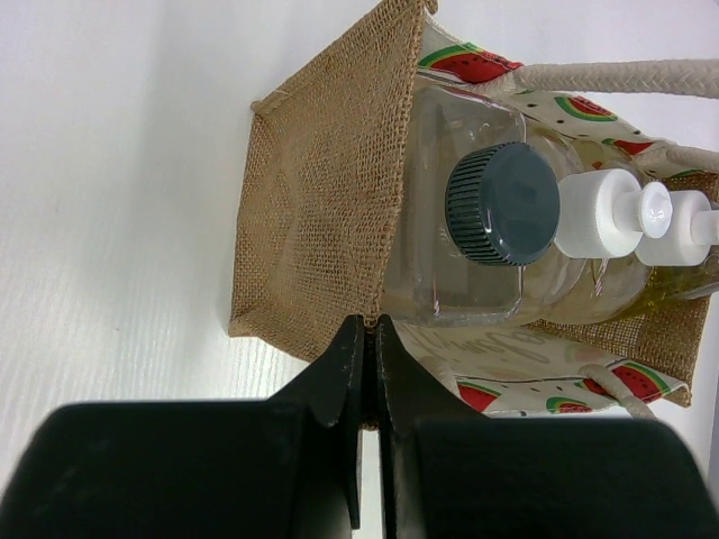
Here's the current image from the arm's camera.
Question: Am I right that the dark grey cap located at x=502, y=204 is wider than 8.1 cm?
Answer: No.

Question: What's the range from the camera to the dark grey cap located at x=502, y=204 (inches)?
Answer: Roughly 4.8 in from the viewpoint.

